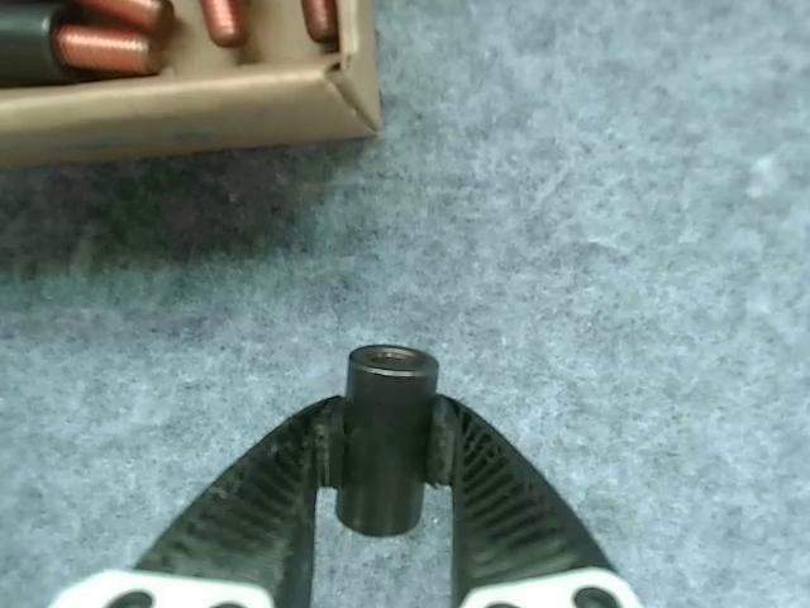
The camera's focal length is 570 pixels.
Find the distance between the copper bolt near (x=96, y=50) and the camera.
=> Maybe 13.6 centimeters.
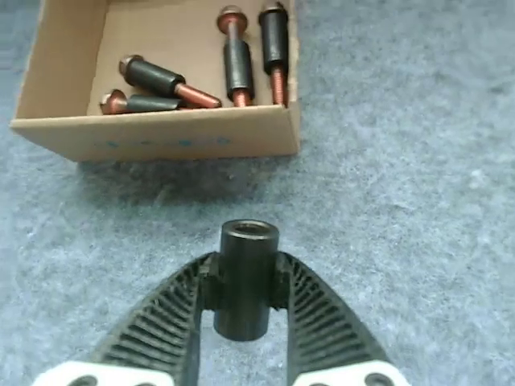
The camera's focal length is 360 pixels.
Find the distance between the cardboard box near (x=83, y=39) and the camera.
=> Maybe 25.4 centimeters.
